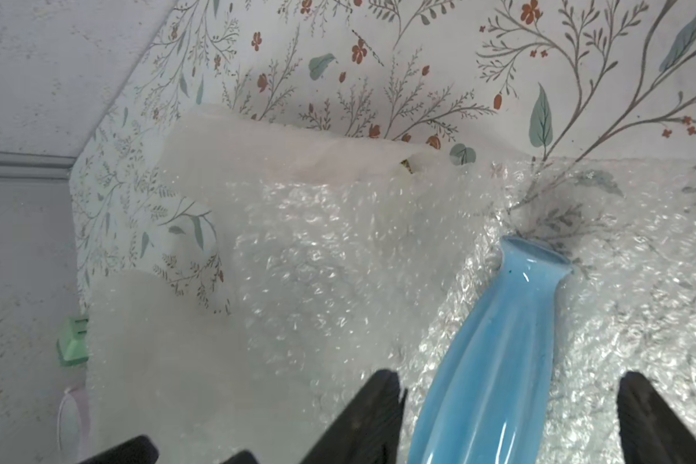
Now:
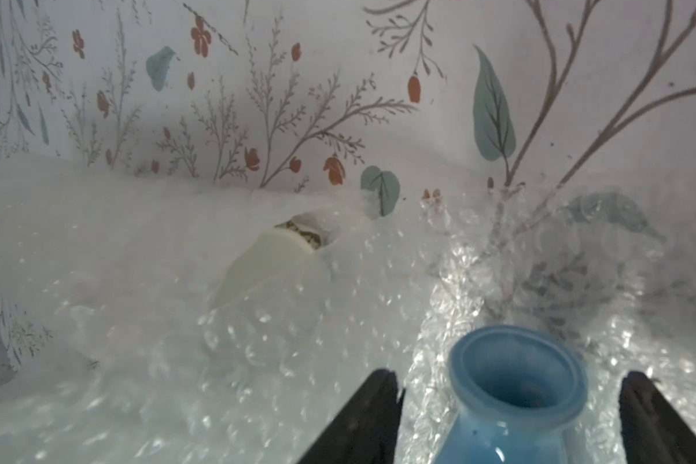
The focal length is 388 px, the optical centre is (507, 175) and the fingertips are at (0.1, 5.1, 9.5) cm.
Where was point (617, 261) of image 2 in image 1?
[598, 209]
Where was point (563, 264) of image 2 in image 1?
[568, 210]
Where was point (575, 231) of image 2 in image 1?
[578, 190]
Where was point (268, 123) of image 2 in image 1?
[393, 110]
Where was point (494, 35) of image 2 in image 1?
[550, 79]
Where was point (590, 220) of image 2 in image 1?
[587, 184]
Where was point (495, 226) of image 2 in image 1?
[532, 184]
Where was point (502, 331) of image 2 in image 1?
[528, 238]
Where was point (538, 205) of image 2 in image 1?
[560, 174]
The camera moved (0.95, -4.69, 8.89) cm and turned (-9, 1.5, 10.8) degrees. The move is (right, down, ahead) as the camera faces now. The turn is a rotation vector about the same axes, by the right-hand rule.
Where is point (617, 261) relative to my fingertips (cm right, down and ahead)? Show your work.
Same point in image 1: (598, 209)
Lens distortion: small
Corrected for the turn = (598, 209) rotated by (9, -1.5, -10.8) degrees = (587, 132)
Parallax in y = 132 - 261 = -129 px
Pixels from centre = 132 - 175 = -43 px
Depth = (focal length * move down - pixels from centre * move ahead) / parallax = (388 * (-4.69) - (-43) * 8.89) / (-129) = (-1819.72 - (-382.27)) / (-129) = -1437.45 / (-129) = 11.1 cm
Right of the camera ≈ 3.2 cm
Down from the camera ≈ 2.3 cm
Offset = (right, down, depth) - fingertips = (3.2, 2.3, 11.1) - (0.1, 5.1, 9.5) = (3.1, -2.8, 1.6) cm
If I closed now, would that point be between the fingertips? no
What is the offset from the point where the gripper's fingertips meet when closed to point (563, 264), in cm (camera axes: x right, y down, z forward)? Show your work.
Same point in image 1: (568, 210)
Lens distortion: small
Corrected for the turn = (568, 210) rotated by (9, -1.5, -10.8) degrees = (557, 138)
Parallax in y = 138 - 264 = -126 px
Pixels from centre = 138 - 175 = -37 px
Depth = (focal length * move down - pixels from centre * move ahead) / parallax = (388 * (-4.69) - (-37) * 8.89) / (-126) = (-1819.72 - (-328.93)) / (-126) = -1490.79 / (-126) = 11.8 cm
Right of the camera ≈ 1.7 cm
Down from the camera ≈ 2.5 cm
Offset = (right, down, depth) - fingertips = (1.7, 2.5, 11.8) - (0.1, 5.1, 9.5) = (1.6, -2.6, 2.3) cm
If I closed now, would that point be between the fingertips? no
